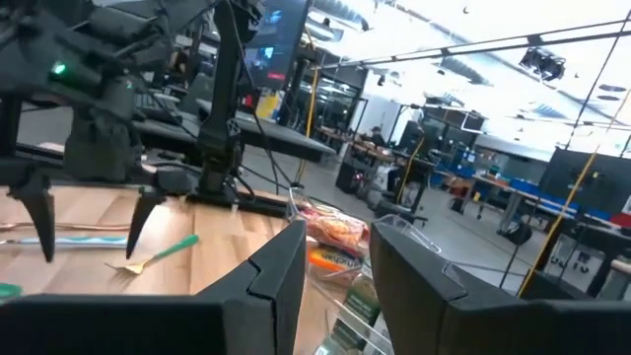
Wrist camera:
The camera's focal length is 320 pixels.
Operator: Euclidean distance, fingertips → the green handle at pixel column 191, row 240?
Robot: Estimated at 16.2 in.
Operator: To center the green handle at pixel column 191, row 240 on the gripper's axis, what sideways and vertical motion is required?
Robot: You'd move 7.4 in left and 7.7 in down.
